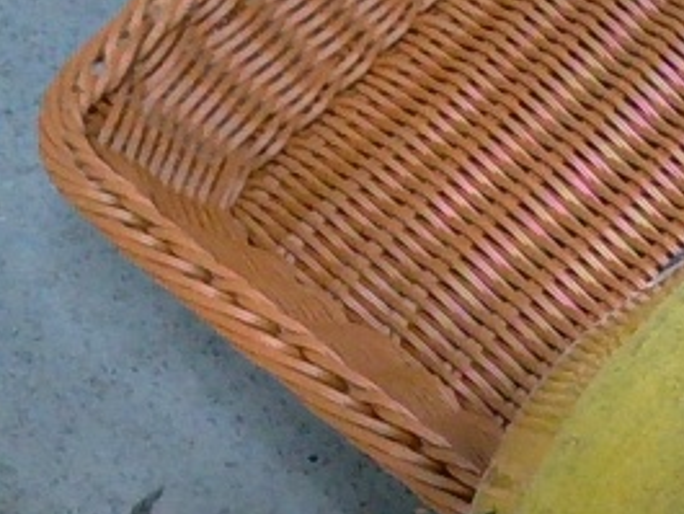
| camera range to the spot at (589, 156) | 13.0 in |
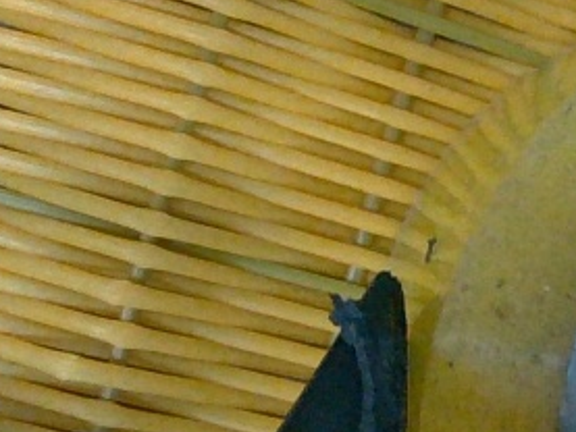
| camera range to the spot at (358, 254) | 5.1 in |
